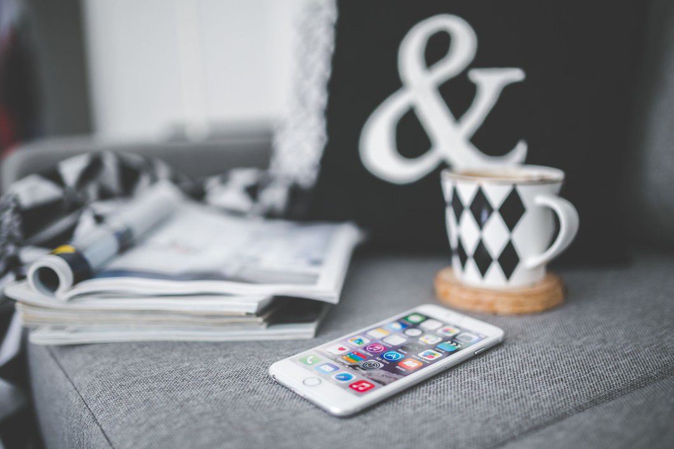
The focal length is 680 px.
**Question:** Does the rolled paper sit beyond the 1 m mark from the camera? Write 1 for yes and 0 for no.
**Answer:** 0

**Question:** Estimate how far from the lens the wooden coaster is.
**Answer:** about 0.48 m

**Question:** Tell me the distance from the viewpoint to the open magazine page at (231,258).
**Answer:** about 0.53 m

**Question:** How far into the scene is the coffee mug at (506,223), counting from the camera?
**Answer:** about 0.48 m

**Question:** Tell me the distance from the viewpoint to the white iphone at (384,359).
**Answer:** about 0.41 m

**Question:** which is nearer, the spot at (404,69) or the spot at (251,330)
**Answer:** the spot at (251,330)

